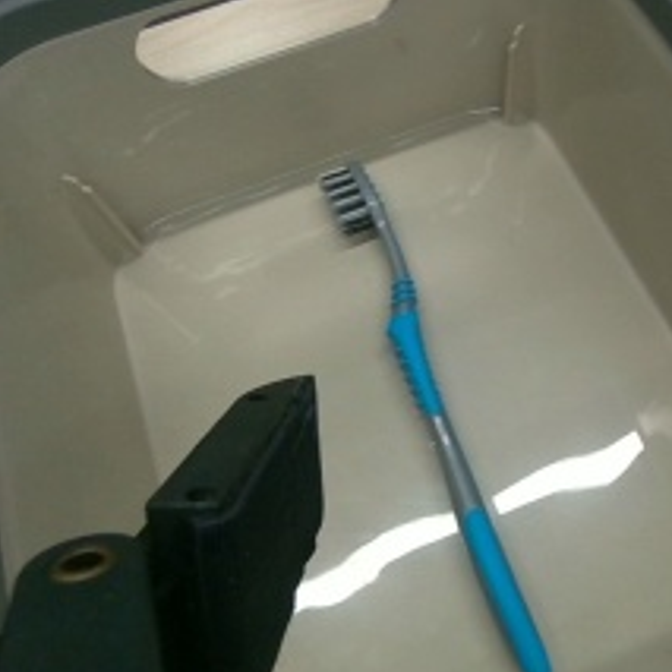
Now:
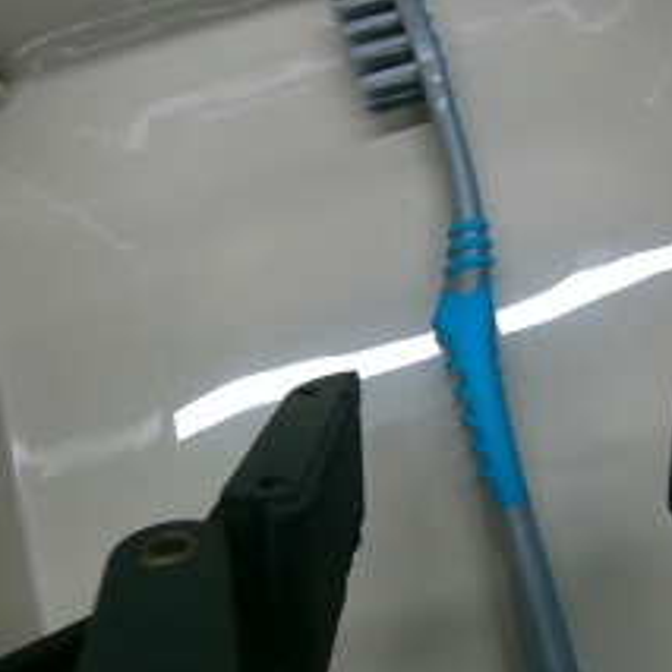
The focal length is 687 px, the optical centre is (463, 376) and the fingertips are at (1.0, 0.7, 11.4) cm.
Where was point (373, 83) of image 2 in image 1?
[344, 218]
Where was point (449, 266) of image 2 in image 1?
[393, 302]
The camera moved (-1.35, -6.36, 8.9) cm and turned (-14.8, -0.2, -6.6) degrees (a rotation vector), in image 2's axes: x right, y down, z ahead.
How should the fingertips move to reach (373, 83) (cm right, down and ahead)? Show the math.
In image 1: (344, 218)
Lens distortion: small
With the camera's turn undone = (344, 218) rotated by (14.8, 0.2, 6.6) degrees = (366, 1)
Parallax in y = 1 - 83 = -82 px
Pixels from centre = 1 - 376 = -375 px
Depth = (focal length · move down - pixels from centre · move ahead) / parallax = (687 · (-6.36) - (-375) · 8.9) / (-82) = (-4369.32 - (-3337.5)) / (-82) = -1031.82 / (-82) = 12.6 cm
Right of the camera = (x - centre x) · depth / focal length = (373 - 463) · 12.6 / 687 = -1.7 cm
Down from the camera = (y - centre y) · depth / focal length = (83 - 376) · 12.6 / 687 = -5.4 cm
Offset = (right, down, depth) - fingertips = (-1.7, -5.4, 12.6) - (1.0, 0.7, 11.4) = (-2.7, -6.1, 1.2) cm
If I closed now, would that point be between the fingertips? no
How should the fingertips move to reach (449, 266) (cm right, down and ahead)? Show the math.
In image 1: (393, 302)
Lens distortion: small
With the camera's turn undone = (393, 302) rotated by (14.8, 0.2, 6.6) degrees = (411, 105)
Parallax in y = 105 - 266 = -161 px
Pixels from centre = 105 - 376 = -271 px
Depth = (focal length · move down - pixels from centre · move ahead) / parallax = (687 · (-6.36) - (-271) · 8.9) / (-161) = (-4369.32 - (-2411.9)) / (-161) = -1957.42 / (-161) = 12.2 cm
Right of the camera = (x - centre x) · depth / focal length = (449 - 463) · 12.2 / 687 = -0.2 cm
Down from the camera = (y - centre y) · depth / focal length = (266 - 376) · 12.2 / 687 = -2.0 cm
Offset = (right, down, depth) - fingertips = (-0.2, -2.0, 12.2) - (1.0, 0.7, 11.4) = (-1.2, -2.7, 0.8) cm
If I closed now, would that point be between the fingertips? no
